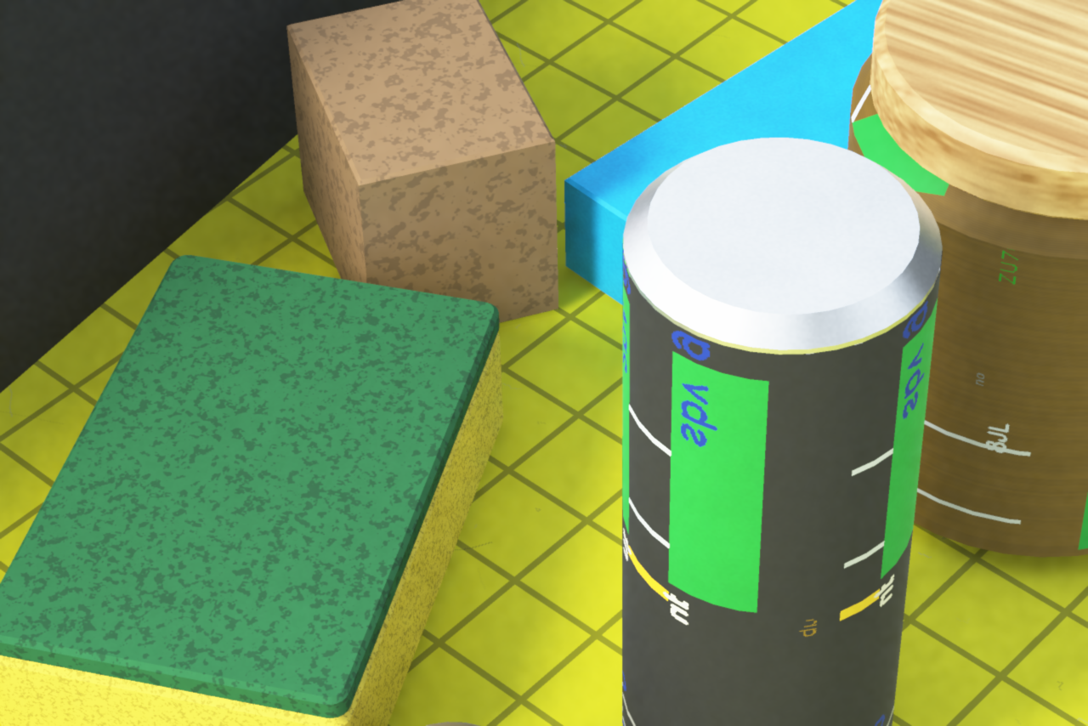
| lens-to-box near (427,155) distance | 24 inches |
| the spot at pixel (364,470) distance from lens | 22 inches |
| distance from the spot at pixel (364,470) to the box near (427,155) | 3 inches |
| distance from camera to the can near (772,434) | 18 inches |
| spatial distance the spot at pixel (1049,130) to the can near (772,434) | 4 inches |
| estimated depth of the spot at pixel (688,481) | 18 inches |
| the spot at pixel (668,272) depth | 18 inches |
